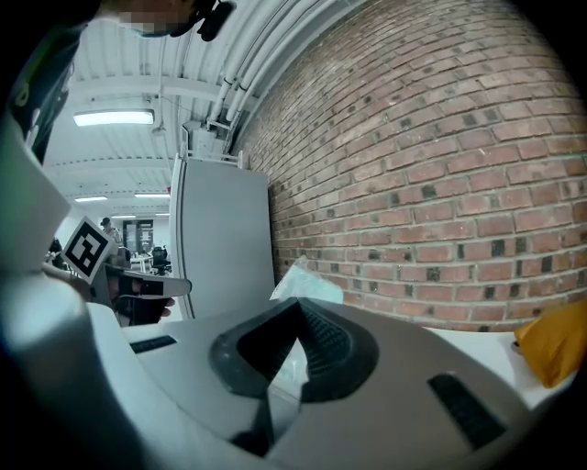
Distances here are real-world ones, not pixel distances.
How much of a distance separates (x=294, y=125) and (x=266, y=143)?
1.256ft

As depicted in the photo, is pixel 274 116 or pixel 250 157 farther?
pixel 250 157

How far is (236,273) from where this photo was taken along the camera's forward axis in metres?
0.681

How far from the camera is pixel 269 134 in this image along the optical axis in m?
0.981

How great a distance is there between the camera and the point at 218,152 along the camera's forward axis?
1889mm

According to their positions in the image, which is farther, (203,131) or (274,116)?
(203,131)

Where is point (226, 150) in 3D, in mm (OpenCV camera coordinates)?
(-1097, -1229, 1792)

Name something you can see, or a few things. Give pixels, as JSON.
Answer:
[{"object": "package", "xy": [309, 282]}]

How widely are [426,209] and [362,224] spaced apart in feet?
0.680

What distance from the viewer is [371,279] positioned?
443 mm

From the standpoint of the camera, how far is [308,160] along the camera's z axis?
2.159 ft

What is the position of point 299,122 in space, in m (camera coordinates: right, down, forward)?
(0.004, -0.638, 0.695)

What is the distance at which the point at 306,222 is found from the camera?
0.687m

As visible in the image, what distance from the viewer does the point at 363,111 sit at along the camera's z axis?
0.409m

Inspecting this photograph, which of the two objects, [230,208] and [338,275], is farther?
[230,208]

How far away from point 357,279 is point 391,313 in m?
0.170

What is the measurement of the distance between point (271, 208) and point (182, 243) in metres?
0.588

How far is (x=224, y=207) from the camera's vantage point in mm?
672
